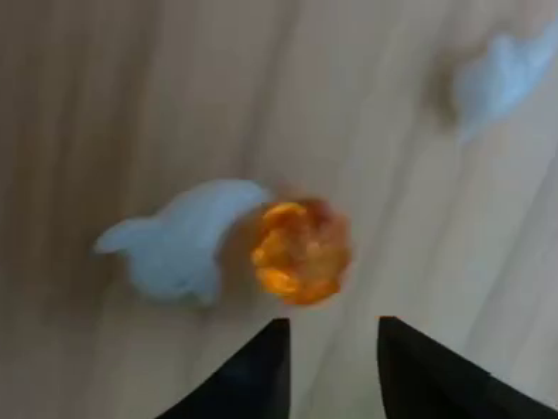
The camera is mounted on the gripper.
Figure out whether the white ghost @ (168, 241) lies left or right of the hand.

left

